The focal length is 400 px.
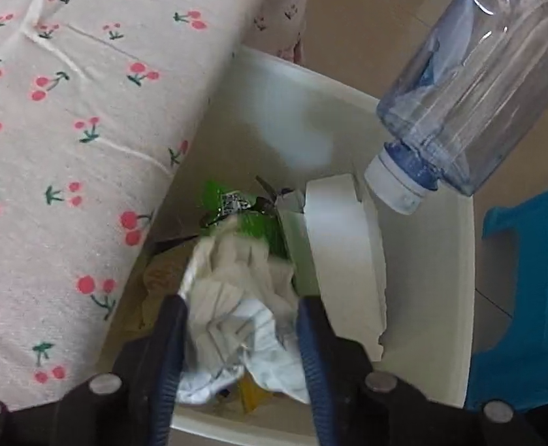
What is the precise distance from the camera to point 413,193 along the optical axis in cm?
16.6

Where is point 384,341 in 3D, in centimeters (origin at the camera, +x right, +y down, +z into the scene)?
(8.7, 9.2, 29.5)

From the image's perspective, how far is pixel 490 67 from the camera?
5.11 inches

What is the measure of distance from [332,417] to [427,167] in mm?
116

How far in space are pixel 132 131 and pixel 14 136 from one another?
0.048m

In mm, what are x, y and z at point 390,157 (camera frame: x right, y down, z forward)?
(50, -28, 165)

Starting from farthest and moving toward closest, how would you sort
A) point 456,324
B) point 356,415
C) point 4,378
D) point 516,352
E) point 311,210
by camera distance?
point 516,352 > point 311,210 > point 456,324 > point 4,378 > point 356,415

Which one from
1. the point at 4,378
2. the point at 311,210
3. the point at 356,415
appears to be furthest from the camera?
the point at 311,210

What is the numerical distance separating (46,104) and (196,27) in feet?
0.264

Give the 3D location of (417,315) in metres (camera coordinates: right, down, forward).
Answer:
(0.102, 0.065, 0.266)

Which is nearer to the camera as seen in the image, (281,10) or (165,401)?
(165,401)

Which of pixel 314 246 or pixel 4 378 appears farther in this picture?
pixel 314 246

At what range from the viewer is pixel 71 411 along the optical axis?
0.217 feet

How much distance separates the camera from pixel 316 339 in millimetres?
96

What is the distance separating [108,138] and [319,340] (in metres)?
0.104

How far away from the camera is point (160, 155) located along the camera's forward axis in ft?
0.475

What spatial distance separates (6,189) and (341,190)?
0.209 metres

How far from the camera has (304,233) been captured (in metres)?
0.295

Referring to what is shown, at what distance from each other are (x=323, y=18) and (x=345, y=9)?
0.084 m

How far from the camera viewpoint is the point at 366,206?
0.911 ft

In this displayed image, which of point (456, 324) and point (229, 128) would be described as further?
point (229, 128)

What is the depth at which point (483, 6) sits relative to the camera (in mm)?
125

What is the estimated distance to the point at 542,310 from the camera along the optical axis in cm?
42.5
